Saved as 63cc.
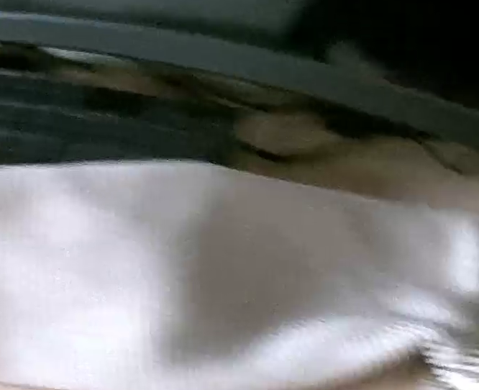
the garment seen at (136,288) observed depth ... 19.9 cm
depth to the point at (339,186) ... 34.2 cm
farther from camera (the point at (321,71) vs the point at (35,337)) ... the point at (321,71)
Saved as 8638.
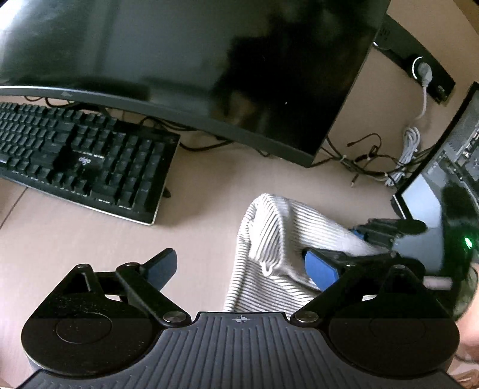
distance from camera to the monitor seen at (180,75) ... 22.1 cm
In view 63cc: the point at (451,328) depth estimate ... 24.0 cm
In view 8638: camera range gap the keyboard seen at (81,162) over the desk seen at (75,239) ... 3.0 cm
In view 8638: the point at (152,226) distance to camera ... 25.0 cm
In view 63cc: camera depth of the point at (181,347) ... 19.8 cm
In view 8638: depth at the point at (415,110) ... 39.4 cm
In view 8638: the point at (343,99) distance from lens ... 22.6 cm
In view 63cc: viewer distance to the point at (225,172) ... 24.6 cm
